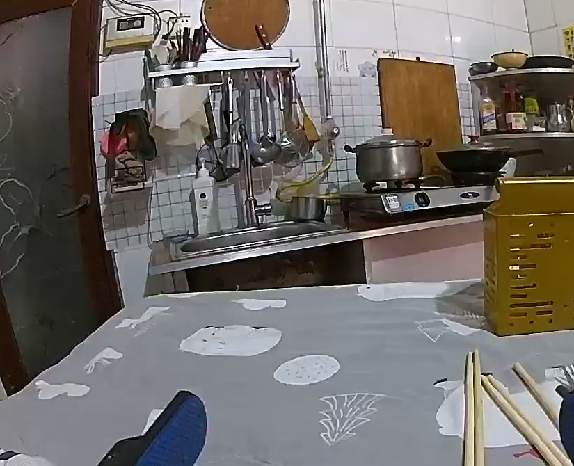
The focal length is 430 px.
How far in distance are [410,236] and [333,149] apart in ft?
1.941

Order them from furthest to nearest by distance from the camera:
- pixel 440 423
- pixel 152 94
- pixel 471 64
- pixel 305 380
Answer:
pixel 471 64 > pixel 152 94 > pixel 305 380 > pixel 440 423

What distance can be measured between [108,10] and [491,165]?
5.498 feet

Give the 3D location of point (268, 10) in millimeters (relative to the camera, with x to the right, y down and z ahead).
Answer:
(-119, -928, 1640)

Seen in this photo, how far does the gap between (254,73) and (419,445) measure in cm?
158.8

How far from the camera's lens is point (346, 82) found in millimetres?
1785

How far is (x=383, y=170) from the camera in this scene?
4.796ft

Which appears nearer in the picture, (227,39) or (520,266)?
(520,266)

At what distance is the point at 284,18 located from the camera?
1665 mm

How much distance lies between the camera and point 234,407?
33.2 centimetres

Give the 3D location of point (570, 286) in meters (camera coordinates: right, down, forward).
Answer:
(0.292, 0.052, 0.375)

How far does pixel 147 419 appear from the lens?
0.319m

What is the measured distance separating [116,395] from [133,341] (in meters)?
0.142

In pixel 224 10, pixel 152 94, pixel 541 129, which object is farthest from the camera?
pixel 541 129

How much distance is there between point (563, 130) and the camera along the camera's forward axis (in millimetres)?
1708

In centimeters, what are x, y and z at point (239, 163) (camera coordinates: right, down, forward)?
(-18.1, -25.8, 159.4)

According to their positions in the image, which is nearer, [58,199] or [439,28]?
[58,199]

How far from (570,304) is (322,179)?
4.675ft

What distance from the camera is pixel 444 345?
394 millimetres

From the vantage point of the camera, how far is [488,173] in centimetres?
156.5

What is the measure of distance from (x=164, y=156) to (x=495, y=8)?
190.3cm

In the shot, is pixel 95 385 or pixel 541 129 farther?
pixel 541 129

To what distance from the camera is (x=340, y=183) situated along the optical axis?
5.927 feet
